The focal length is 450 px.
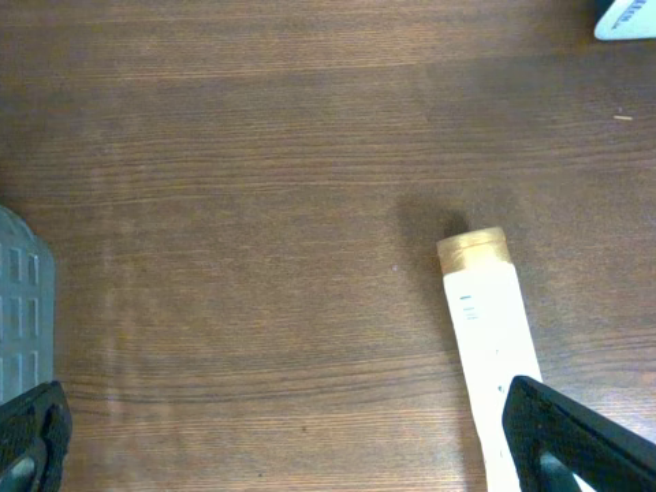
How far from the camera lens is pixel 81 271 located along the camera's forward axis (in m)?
0.346

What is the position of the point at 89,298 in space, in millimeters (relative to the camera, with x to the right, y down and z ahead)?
(-193, 43, 343)

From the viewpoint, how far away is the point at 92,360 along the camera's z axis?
1.100ft

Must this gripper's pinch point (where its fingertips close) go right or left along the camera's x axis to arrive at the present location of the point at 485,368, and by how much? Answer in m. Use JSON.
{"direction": "right", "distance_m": 0.117}

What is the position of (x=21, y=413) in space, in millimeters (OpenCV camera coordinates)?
(-55, 30, 74)

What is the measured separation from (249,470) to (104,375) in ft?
0.442

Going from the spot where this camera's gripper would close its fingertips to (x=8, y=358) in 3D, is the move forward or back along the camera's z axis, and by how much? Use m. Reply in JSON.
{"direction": "forward", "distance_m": 0.159}

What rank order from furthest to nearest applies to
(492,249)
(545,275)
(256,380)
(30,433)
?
(545,275) → (256,380) → (492,249) → (30,433)

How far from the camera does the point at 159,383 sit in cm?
33.5

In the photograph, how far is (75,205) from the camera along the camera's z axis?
35.4 cm

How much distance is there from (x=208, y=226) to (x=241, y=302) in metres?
0.068

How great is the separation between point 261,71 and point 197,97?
0.060m

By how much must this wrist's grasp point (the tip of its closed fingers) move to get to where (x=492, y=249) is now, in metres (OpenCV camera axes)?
(0.122, -0.032, 0.223)

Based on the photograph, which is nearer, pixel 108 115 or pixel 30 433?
pixel 30 433

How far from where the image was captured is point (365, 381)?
344 millimetres

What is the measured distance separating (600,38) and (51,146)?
1.568 feet

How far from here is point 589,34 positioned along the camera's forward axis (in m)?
0.400

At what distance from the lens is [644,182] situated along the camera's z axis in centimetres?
38.0

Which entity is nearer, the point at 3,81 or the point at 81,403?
the point at 81,403

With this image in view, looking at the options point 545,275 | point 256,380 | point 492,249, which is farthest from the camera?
point 545,275

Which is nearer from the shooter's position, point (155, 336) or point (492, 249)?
point (492, 249)

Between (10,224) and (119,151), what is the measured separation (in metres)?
0.114

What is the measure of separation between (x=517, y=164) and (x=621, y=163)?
0.278 feet

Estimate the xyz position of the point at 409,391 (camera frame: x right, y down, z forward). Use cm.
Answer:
(6.1, 11.1, 34.4)

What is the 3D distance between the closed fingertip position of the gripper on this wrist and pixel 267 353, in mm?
257

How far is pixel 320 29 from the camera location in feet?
1.281

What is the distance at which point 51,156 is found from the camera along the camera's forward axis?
360mm
